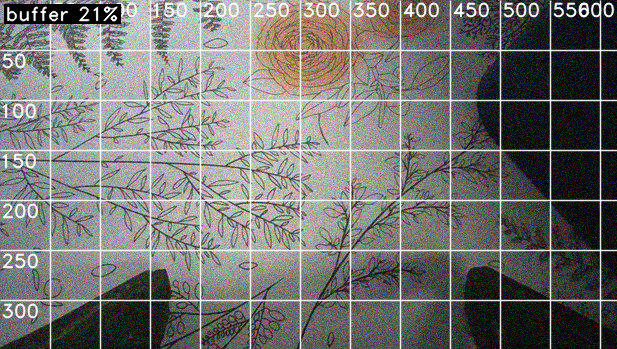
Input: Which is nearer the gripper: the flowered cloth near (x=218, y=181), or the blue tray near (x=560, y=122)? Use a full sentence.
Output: Of the flowered cloth near (x=218, y=181) and the blue tray near (x=560, y=122), the one the claw is nearest to is the flowered cloth.
